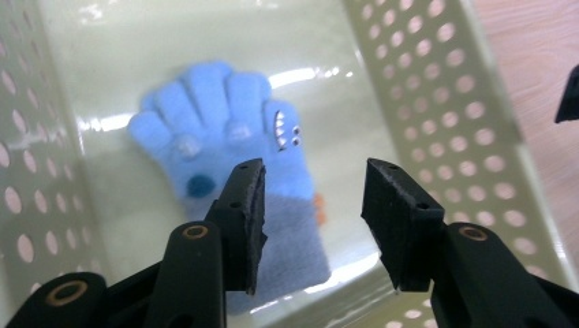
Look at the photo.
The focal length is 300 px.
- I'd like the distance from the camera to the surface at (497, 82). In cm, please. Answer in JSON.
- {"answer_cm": 14.7}
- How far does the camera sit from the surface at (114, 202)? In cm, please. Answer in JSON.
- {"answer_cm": 15.9}
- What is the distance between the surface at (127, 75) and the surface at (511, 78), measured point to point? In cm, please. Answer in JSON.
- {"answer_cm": 32.0}
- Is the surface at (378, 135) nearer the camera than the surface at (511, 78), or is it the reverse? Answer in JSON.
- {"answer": "surface at (378, 135)"}
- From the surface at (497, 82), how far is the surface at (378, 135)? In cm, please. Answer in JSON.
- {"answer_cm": 8.3}
